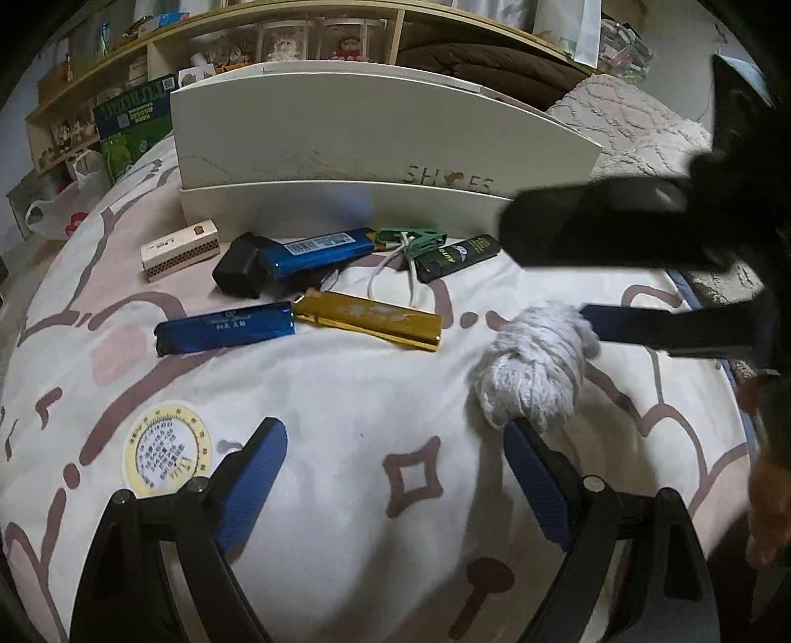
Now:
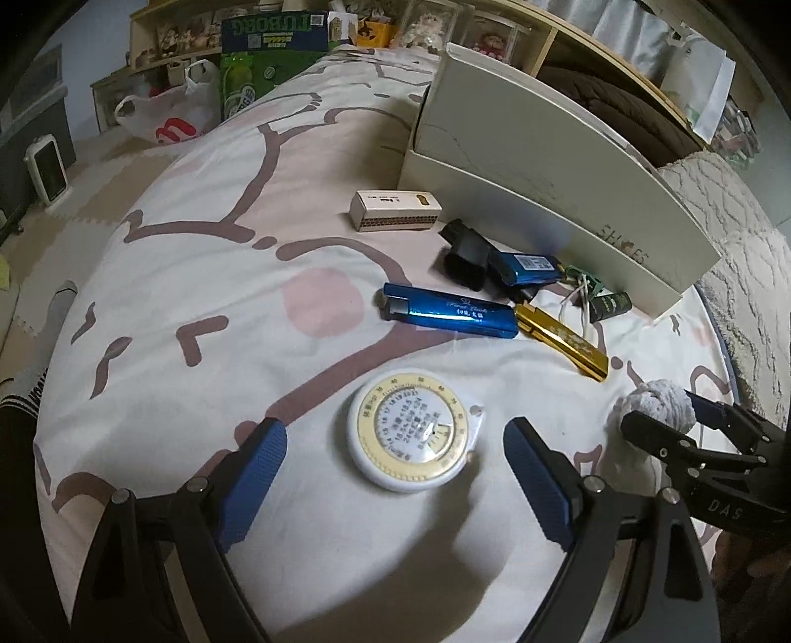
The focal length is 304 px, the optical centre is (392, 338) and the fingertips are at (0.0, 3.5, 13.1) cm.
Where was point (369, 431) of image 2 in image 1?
[132, 456]
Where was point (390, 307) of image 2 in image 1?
[159, 344]
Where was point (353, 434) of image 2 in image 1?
[122, 462]
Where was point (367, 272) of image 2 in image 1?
[151, 317]
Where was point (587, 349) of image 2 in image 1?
[399, 317]
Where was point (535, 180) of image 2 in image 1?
[298, 157]
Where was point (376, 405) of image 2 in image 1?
[140, 435]
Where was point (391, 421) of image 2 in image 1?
[146, 449]
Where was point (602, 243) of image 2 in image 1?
[417, 188]
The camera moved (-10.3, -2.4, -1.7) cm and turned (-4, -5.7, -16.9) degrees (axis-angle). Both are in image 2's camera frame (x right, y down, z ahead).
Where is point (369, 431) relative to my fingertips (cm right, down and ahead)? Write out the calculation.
Match in image 1: (132, 456)
Lens distortion: too large to triangulate
Estimated depth ~ 11.2 cm
Right of the camera = (x - centre x) * depth / focal length = (369 - 392) * 11.2 / 304 = -0.8 cm
Down from the camera = (y - centre y) * depth / focal length = (431 - 338) * 11.2 / 304 = 3.4 cm
Offset = (right, down, depth) - fingertips = (-0.8, 3.4, 11.2) - (0.0, 3.5, 13.1) = (-0.8, -0.1, -1.9) cm
Between the fingers? yes
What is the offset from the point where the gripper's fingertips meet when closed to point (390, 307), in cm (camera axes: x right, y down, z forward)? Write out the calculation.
Match in image 1: (159, 344)
Lens distortion: too large to triangulate
Estimated depth ~ 15.0 cm
Right of the camera = (x - centre x) * depth / focal length = (390 - 392) * 15.0 / 304 = -0.1 cm
Down from the camera = (y - centre y) * depth / focal length = (307 - 338) * 15.0 / 304 = -1.5 cm
Offset = (right, down, depth) - fingertips = (-0.1, -1.5, 15.0) - (0.0, 3.5, 13.1) = (-0.1, -5.0, 1.9) cm
Between the fingers? no
